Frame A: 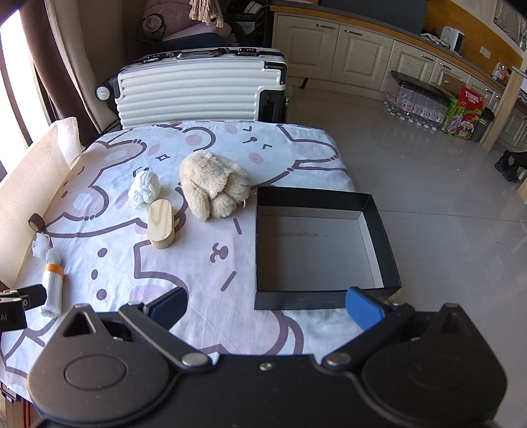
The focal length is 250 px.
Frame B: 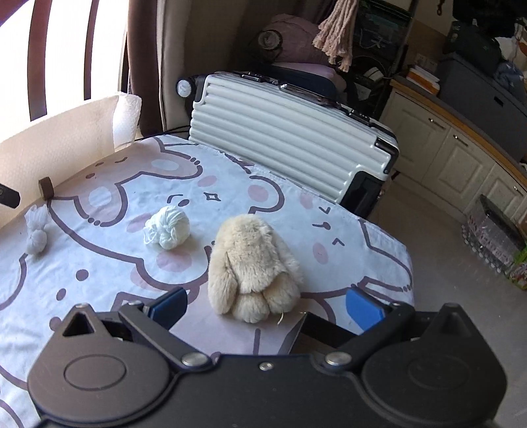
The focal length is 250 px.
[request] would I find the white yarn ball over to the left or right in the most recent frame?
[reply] left
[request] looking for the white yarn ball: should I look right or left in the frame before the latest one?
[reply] left
